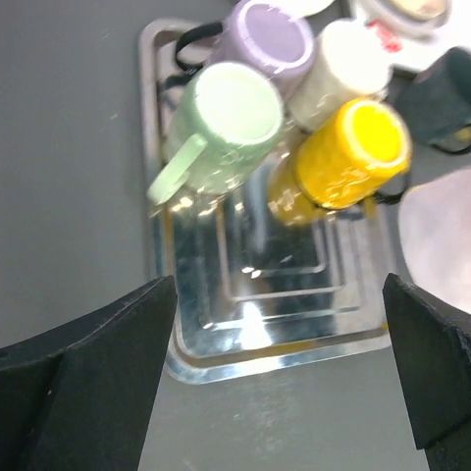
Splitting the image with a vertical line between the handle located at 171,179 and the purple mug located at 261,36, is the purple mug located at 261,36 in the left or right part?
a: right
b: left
a

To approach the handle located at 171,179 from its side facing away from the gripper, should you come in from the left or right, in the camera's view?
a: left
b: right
a

